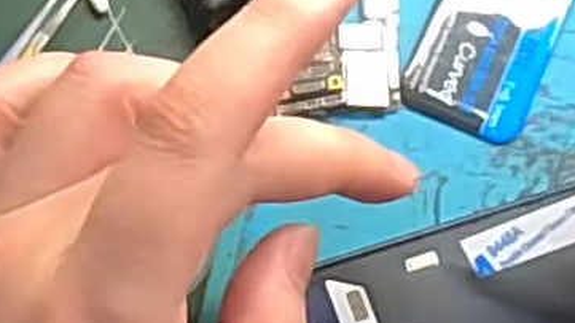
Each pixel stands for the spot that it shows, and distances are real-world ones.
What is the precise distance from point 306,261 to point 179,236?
0.177ft

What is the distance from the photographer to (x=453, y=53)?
27.5 cm

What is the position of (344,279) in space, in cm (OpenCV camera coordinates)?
(1.4, 3.0, 24.9)

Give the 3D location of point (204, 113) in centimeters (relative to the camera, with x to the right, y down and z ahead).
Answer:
(-1.4, -0.8, 16.6)

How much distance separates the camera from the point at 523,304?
250mm

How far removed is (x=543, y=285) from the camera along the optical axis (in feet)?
0.828

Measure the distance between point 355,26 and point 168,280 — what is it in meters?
0.129

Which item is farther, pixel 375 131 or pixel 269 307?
pixel 375 131

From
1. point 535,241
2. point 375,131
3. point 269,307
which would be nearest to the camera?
point 269,307

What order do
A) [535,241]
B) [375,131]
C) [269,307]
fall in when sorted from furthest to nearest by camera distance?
[375,131] > [535,241] > [269,307]

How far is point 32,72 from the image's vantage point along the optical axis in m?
0.203

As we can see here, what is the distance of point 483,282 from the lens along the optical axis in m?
0.251

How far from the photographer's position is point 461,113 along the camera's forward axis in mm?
272

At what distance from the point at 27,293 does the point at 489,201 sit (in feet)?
0.463

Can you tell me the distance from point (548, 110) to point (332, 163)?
0.299ft

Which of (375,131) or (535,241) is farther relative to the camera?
(375,131)

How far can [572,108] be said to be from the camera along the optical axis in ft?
0.902

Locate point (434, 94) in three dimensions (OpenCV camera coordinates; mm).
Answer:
(40, -19, 272)

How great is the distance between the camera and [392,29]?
0.275m

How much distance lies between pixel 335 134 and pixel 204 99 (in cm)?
5.2

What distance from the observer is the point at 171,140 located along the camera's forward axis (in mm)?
165

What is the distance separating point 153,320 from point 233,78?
44 millimetres
